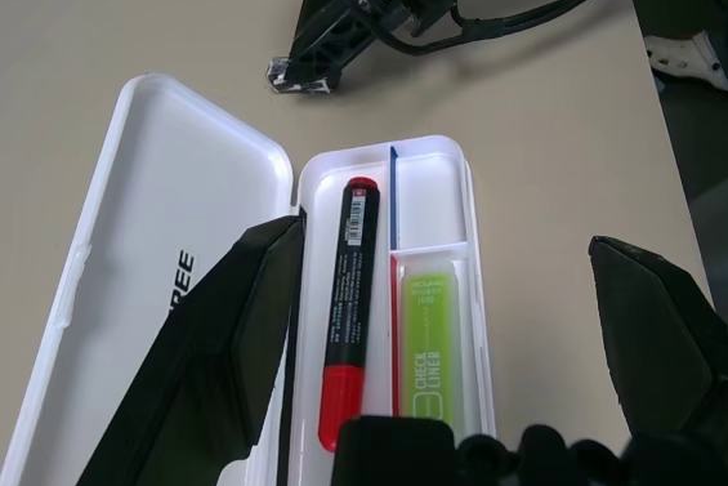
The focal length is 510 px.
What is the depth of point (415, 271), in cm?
22.6
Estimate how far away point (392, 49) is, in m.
0.307
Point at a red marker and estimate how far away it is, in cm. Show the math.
Pixel: (342, 301)
Edge pixels: (330, 313), (369, 317)
Size in pixels = sqrt((369 - 330)^2 + (317 - 313)^2) = 39 px
Real size ≈ 1.6 cm
Distance from the camera = focal length * real size / size in pixels = 510 * 1.6 / 39 = 20.9 cm
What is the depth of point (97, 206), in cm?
17.4
